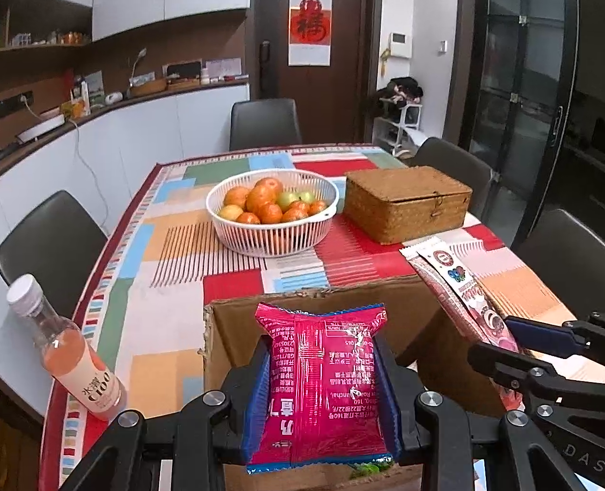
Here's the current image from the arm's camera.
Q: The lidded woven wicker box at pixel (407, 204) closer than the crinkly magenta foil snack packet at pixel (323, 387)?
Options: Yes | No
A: No
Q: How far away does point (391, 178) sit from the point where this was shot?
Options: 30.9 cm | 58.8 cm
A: 58.8 cm
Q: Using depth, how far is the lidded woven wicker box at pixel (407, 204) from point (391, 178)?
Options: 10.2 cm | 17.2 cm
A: 10.2 cm
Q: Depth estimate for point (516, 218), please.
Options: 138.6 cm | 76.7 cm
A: 138.6 cm
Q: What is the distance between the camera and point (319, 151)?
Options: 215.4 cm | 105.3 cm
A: 105.3 cm
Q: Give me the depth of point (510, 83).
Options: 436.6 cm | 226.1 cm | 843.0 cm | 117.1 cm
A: 117.1 cm
